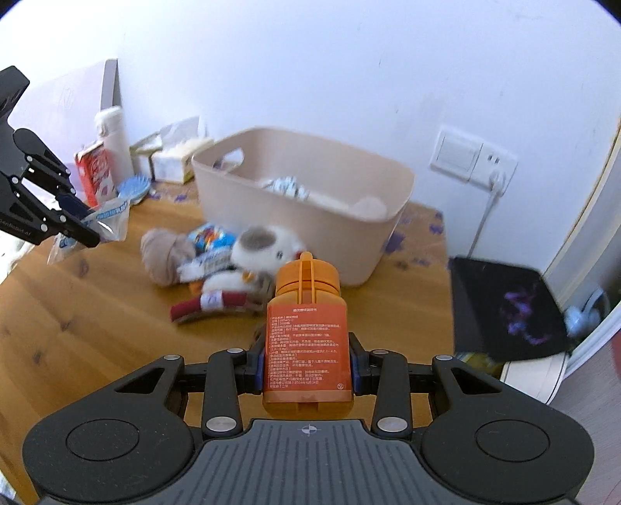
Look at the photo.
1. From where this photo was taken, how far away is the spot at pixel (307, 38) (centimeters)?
The distance from the camera to the spot at pixel (307, 38) is 40.1 cm.
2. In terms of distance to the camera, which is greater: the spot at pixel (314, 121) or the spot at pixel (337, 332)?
Of the spot at pixel (314, 121) and the spot at pixel (337, 332), the more remote from the camera is the spot at pixel (314, 121).
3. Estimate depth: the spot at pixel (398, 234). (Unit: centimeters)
The estimated depth of the spot at pixel (398, 234) from the camera is 48.0 cm.
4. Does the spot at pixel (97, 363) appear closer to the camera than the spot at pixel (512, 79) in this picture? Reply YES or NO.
YES
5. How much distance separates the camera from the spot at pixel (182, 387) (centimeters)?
The spot at pixel (182, 387) has a depth from the camera of 8.2 cm.
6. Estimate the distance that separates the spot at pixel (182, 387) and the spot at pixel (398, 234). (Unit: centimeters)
A string stretched from the spot at pixel (182, 387) to the spot at pixel (398, 234) would measure 45.5 cm.
